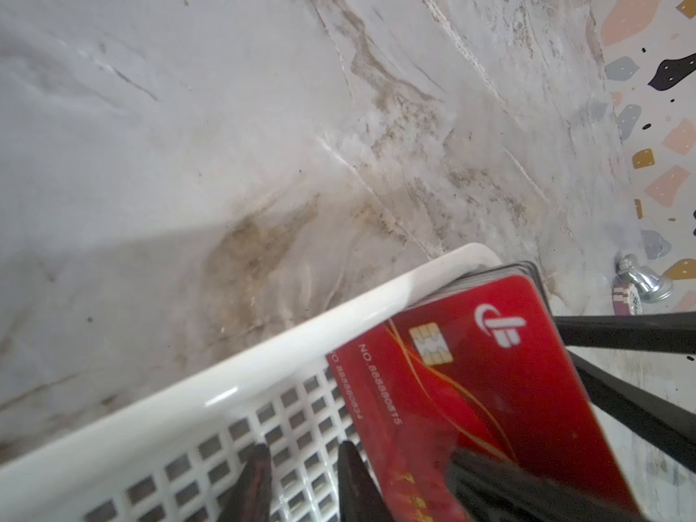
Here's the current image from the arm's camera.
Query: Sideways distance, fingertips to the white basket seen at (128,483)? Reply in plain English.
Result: Estimate: 4.6 centimetres to the left.
